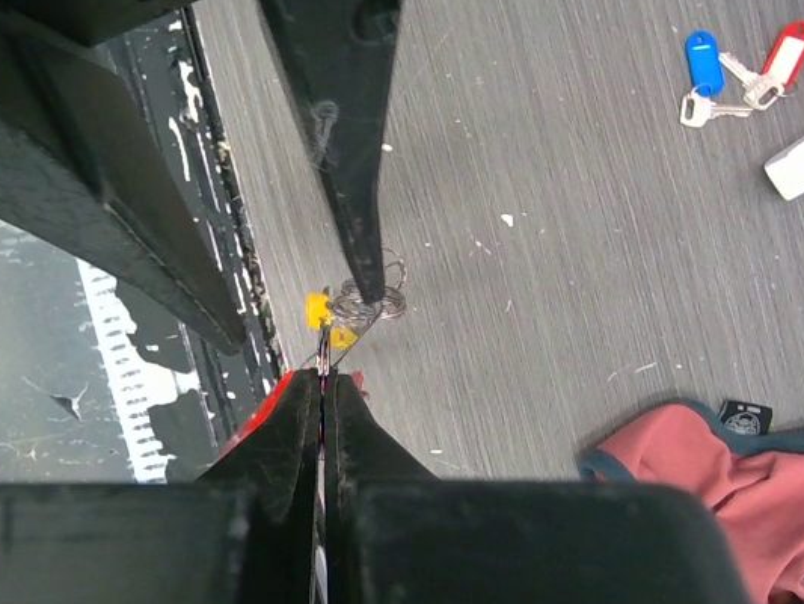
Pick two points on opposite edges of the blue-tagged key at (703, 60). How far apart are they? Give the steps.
True size ≈ 4.8 cm
Opposite edges: (697, 32), (712, 96)
Size in the image = √((712 - 697)² + (96 - 32)²) = 66 px
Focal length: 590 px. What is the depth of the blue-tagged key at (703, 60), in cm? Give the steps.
Depth = focal length × true size / size in the image = 590 × 4.8 / 66 = 42.9 cm
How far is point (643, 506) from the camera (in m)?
0.03
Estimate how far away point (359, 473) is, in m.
0.08
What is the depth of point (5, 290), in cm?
46.0
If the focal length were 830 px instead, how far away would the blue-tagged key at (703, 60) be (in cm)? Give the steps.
Depth = focal length × true size / size in the image = 830 × 4.8 / 66 = 60.4 cm
